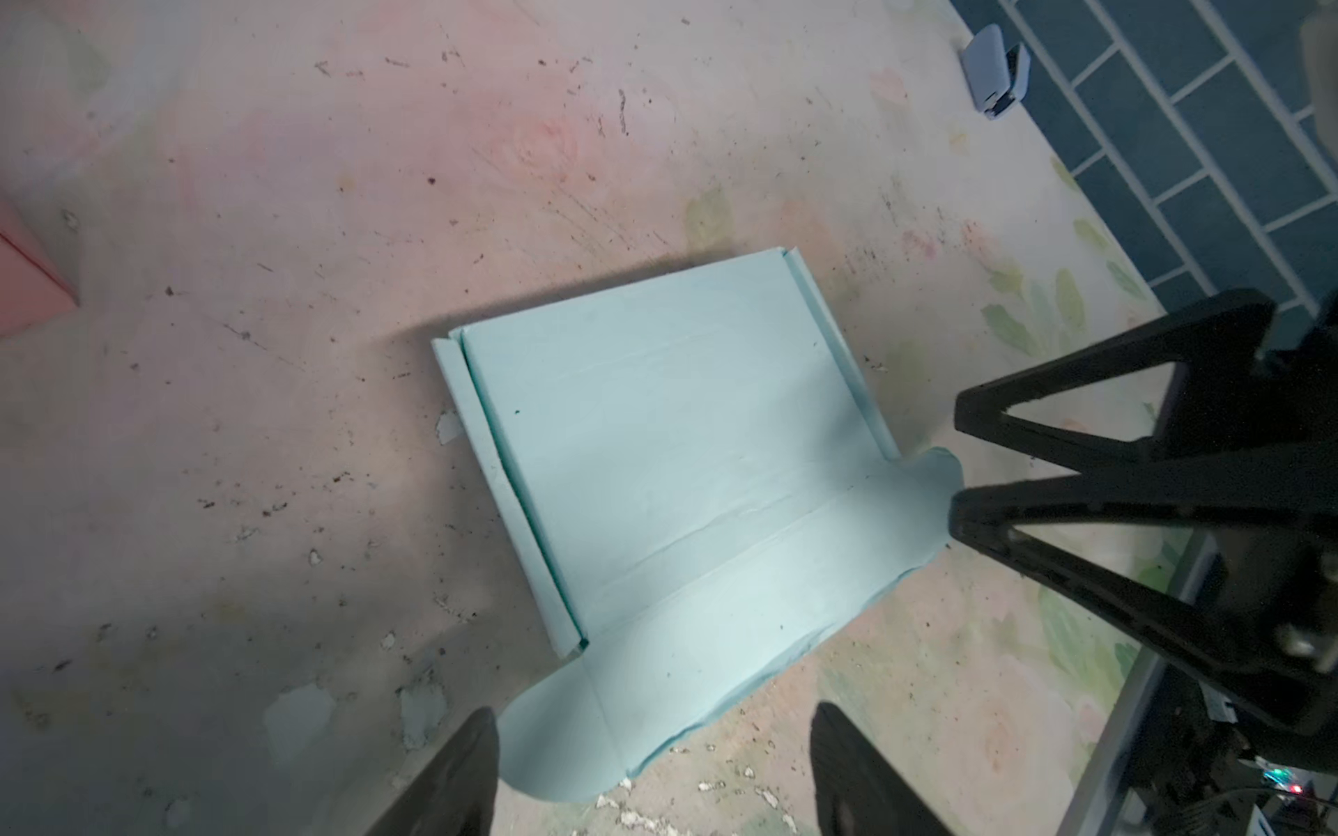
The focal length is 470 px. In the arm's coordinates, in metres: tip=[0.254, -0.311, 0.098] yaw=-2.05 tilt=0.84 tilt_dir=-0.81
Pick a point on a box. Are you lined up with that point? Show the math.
Box: at (673, 464)
Where the gripper would land if lowered vertically: (588, 694)
Offset right in the image ≈ 0.027 m
Offset up in the image ≈ 0.068 m
Image right, in the arm's axes = (cos(yaw), sin(yaw)) = (cos(-2.05), sin(-2.05)) = (-0.461, -0.887)
Image up, in the arm's axes = (-sin(yaw), cos(yaw)) = (0.887, -0.461)
Move = offset right × image right + offset up × image up = 0.027 × (-0.461, -0.887) + 0.068 × (0.887, -0.461) = (0.048, -0.055) m
Goal = tip + move = (0.254, -0.311) + (0.048, -0.055) = (0.302, -0.366) m
Distance to move = √(0.048² + (-0.055)²) = 0.073 m
Lined up (within 0.02 m)? 0.073 ≥ 0.02, so no
